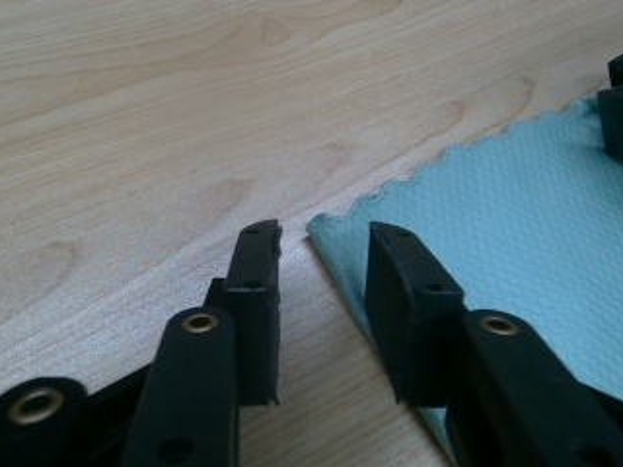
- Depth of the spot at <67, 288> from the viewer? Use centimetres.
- 10.4 centimetres
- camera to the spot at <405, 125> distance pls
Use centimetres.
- 14.6 centimetres
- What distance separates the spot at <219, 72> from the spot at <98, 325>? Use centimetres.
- 9.3 centimetres
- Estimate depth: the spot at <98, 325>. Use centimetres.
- 10.1 centimetres
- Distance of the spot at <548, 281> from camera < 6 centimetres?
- No
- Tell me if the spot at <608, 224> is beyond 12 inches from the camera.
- No
